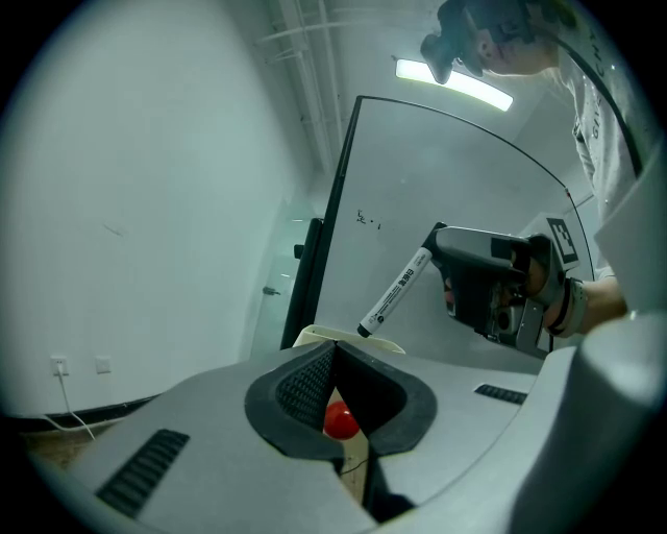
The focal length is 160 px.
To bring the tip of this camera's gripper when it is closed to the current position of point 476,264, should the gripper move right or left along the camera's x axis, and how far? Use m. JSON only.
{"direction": "right", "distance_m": 0.125}

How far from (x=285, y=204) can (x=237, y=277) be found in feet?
3.843

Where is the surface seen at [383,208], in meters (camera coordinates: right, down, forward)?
(0.093, -0.107, 0.279)

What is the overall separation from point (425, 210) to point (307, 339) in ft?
1.004

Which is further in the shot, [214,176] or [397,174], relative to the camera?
[214,176]

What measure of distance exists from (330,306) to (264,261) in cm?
175.9

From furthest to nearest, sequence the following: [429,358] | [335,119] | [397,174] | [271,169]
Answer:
[335,119] > [271,169] > [397,174] > [429,358]

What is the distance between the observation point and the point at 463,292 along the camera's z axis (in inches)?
5.57

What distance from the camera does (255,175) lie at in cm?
143.7

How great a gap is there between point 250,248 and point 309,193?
5.280ft

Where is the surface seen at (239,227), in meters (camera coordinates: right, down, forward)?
(-0.914, -0.362, 1.375)

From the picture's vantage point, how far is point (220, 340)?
1.259m

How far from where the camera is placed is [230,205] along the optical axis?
1235 mm

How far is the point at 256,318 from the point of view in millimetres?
1761

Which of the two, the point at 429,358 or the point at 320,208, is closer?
the point at 429,358

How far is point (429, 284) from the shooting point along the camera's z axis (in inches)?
9.40

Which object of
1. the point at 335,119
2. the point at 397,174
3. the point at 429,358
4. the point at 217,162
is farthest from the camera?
the point at 335,119

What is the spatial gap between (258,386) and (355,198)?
0.303 metres

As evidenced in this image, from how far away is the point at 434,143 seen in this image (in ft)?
1.099

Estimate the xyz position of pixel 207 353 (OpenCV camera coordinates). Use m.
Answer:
(-1.160, 0.814, 1.115)

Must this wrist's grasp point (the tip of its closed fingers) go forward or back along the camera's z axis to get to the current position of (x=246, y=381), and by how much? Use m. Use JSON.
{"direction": "back", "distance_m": 0.052}

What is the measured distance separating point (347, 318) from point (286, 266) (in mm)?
1884

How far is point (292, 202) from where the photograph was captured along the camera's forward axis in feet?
7.203

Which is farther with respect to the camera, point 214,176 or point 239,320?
point 239,320

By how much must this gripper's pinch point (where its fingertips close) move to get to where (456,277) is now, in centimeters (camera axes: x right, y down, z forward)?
(12.4, -4.0, 3.3)

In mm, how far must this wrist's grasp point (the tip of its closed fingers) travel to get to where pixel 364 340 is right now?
113

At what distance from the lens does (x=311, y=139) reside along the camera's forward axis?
223.9 cm
